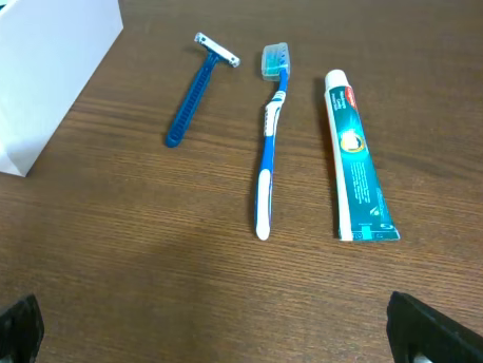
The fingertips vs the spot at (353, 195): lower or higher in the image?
Lower.
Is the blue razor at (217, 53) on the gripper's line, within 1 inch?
No.
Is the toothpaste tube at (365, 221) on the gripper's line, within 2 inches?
No.
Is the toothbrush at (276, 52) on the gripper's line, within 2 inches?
No.
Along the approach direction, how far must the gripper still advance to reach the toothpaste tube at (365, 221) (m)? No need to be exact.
0.11 meters.
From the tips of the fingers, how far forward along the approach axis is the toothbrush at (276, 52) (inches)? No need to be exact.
10 inches.
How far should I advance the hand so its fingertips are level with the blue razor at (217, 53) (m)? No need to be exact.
0.25 meters.
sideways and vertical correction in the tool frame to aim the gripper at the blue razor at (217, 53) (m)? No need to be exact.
Right 0.01 meters, then up 0.05 meters.
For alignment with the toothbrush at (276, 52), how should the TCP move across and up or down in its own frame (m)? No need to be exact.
Right 0.06 meters, then up 0.06 meters.
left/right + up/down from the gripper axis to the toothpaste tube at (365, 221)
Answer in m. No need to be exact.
Right 0.10 meters, then down 0.03 meters.
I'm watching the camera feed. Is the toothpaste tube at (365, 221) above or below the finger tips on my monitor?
Above.
